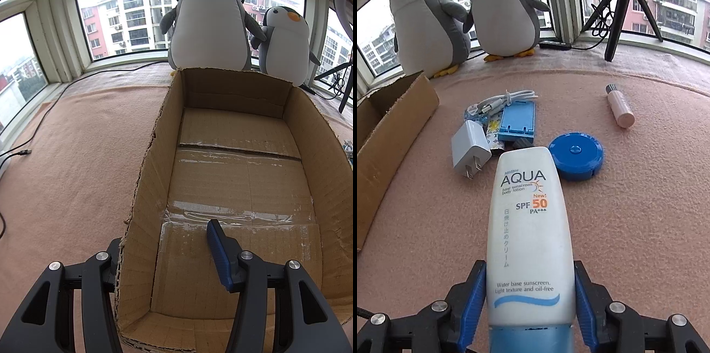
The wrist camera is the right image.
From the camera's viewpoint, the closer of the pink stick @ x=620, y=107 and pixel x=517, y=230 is pixel x=517, y=230.
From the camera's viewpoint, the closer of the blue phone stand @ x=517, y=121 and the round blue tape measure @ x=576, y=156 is the round blue tape measure.
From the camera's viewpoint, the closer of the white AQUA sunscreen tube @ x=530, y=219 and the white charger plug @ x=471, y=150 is the white AQUA sunscreen tube.
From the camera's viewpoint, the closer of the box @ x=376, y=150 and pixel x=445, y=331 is pixel x=445, y=331.
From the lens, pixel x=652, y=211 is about 15.4 cm away.
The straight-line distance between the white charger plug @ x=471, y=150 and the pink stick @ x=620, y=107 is 15.8 cm.
